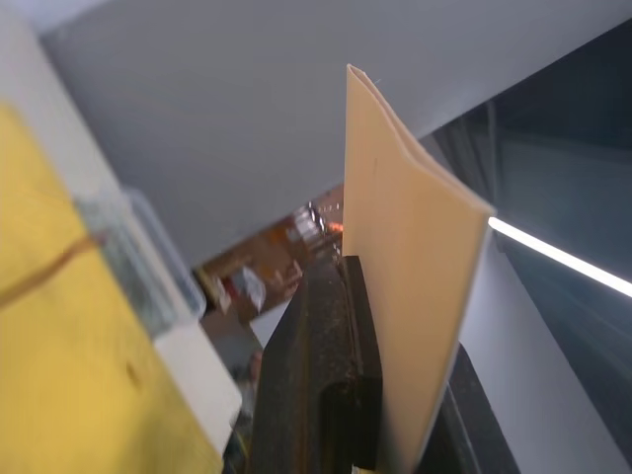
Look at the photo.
(1) depth from camera for the point at 369,429
I need it in millimetres. Number only.
Solution: 61
(2) What's the distance to the point at 155,424 from the camera position in millimetres? Number only.
Solution: 388
(3) Under 300 millimeters from the camera, the point at 115,260? Yes or no?
Solution: no
(4) I'd like to know the distance between the point at 115,260 and the point at 200,447. I need it in millimetres. Number only.
Solution: 243
